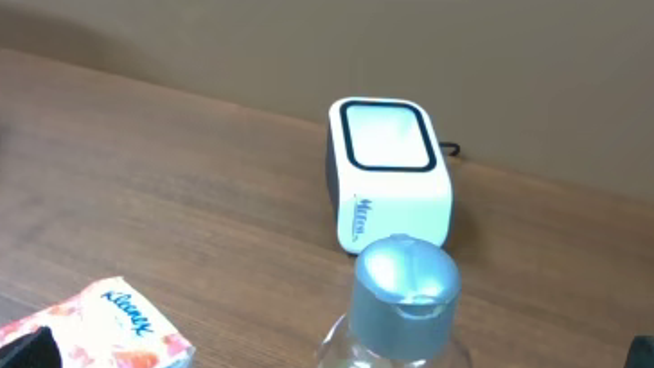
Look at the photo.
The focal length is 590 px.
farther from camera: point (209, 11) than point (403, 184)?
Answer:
yes
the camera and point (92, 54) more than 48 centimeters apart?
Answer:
yes
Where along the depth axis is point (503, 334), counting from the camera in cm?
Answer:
~39.2 centimeters
